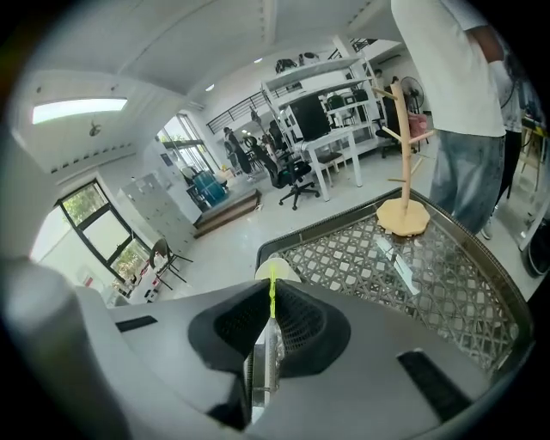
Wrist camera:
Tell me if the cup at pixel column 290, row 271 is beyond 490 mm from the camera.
no
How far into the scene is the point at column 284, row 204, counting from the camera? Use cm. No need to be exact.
Maybe 199 cm.
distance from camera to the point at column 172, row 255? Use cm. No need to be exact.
Around 157 cm.
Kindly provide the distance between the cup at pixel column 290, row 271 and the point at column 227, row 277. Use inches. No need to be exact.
Straight line: 53 in.
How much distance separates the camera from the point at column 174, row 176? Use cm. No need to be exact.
Estimated at 305 cm.
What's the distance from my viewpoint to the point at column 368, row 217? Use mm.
342 mm or so.
